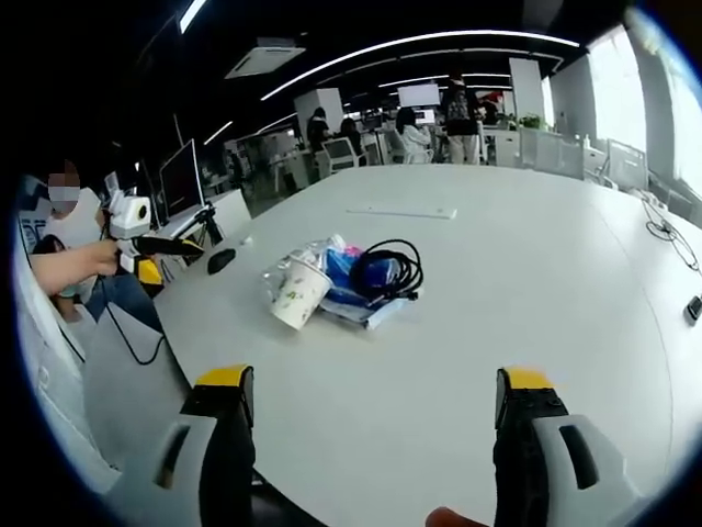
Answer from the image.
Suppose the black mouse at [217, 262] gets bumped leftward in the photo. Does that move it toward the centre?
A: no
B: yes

A

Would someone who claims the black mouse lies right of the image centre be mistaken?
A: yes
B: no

A

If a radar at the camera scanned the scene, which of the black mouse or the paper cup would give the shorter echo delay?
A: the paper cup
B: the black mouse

A

